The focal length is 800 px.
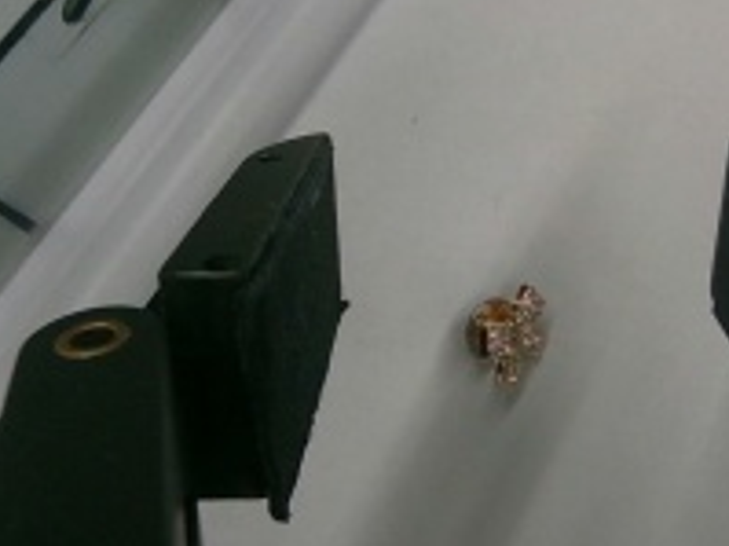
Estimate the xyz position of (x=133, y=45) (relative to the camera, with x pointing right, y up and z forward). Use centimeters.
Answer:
(-4.4, 4.4, 15.8)

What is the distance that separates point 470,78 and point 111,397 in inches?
4.24

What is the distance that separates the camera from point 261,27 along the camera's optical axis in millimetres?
163

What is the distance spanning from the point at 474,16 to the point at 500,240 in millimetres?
48

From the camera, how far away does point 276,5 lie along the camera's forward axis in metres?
0.164

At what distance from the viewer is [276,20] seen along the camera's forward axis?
0.163 metres

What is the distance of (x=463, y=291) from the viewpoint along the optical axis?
14.5 cm

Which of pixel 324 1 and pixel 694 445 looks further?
pixel 324 1

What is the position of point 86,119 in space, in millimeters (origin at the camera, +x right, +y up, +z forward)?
(-52, 29, 157)

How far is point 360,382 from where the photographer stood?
14.3 cm

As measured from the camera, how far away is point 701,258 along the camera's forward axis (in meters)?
0.142

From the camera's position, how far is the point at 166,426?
6.7 centimetres

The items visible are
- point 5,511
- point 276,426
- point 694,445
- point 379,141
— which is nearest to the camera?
point 5,511

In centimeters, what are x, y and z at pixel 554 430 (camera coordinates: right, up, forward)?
(3.4, -2.8, 13.7)

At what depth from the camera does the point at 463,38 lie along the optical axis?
0.520ft

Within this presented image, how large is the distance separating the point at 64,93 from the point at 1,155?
0.083 feet

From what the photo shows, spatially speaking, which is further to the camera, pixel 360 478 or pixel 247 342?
pixel 360 478

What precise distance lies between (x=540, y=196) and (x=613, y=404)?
1.61 inches

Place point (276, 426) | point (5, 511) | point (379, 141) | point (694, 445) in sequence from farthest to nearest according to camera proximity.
point (379, 141) > point (694, 445) > point (276, 426) > point (5, 511)

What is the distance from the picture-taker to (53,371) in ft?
0.241

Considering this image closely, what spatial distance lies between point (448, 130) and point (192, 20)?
0.183 ft

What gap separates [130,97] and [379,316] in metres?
0.065

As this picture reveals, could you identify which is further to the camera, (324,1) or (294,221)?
(324,1)
